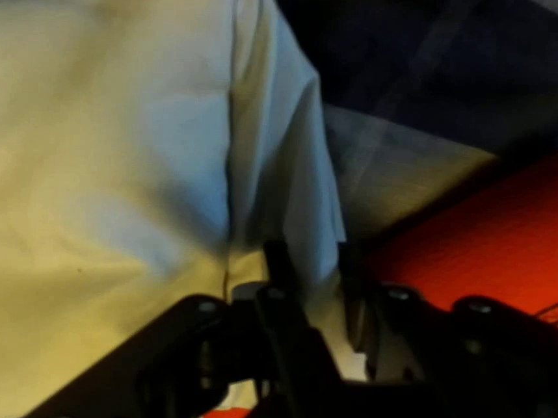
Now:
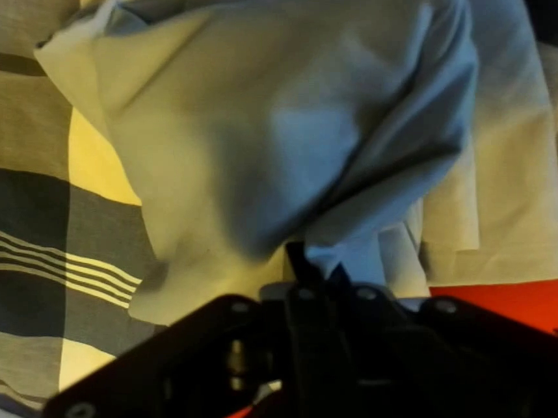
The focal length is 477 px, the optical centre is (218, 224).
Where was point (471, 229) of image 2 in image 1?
hidden
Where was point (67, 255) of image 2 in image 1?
out of view
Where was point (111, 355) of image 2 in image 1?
out of view
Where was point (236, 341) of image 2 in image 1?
on the gripper
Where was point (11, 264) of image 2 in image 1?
out of view
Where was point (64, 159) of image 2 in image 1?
out of view
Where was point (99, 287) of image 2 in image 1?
out of view
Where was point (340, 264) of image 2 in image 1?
moved
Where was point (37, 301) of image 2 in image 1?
out of view
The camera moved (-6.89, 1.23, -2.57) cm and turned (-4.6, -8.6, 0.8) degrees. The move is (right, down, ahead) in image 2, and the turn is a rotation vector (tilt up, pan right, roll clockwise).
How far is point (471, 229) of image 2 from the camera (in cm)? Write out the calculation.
Same point in image 1: hidden, so can't triangulate
Estimated depth ≈ 21.2 cm
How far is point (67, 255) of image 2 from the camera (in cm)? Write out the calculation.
Same point in image 1: out of view, so can't triangulate
Estimated depth ≈ 34.4 cm
